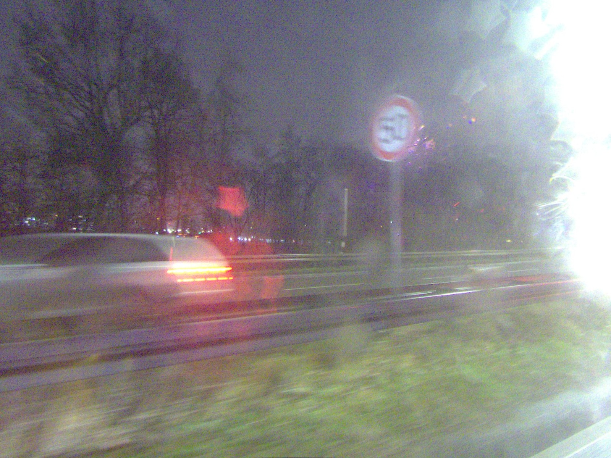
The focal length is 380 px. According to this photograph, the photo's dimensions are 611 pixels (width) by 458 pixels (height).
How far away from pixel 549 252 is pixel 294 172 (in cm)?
2705

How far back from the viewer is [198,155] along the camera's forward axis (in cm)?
2204

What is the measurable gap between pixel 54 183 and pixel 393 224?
70.5 ft

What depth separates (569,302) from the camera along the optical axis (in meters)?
6.94

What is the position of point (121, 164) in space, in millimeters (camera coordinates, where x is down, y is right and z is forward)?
(-4047, -12105, 24395)

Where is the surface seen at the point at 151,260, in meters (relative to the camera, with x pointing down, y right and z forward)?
(0.46, -2.41, 5.81)

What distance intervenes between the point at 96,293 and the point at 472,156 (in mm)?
34568

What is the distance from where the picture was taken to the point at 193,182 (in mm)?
21657

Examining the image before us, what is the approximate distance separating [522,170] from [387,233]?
1176 centimetres

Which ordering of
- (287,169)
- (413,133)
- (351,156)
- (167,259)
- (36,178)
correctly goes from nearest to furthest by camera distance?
(413,133) < (351,156) < (167,259) < (36,178) < (287,169)

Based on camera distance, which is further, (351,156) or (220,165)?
(220,165)

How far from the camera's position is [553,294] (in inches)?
248

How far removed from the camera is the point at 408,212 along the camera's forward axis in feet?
93.7

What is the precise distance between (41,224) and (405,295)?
23004 mm

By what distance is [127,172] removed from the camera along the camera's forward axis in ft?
73.1

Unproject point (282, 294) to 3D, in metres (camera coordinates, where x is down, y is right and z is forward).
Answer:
(1.46, -0.54, 8.65)

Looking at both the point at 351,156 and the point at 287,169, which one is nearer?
the point at 351,156

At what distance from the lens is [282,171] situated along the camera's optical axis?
44.6m

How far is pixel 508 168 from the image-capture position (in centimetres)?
3167

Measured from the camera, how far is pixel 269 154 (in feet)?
150

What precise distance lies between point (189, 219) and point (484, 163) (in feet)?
79.3

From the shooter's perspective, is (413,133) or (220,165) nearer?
(413,133)

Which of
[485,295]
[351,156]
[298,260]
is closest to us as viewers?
[351,156]
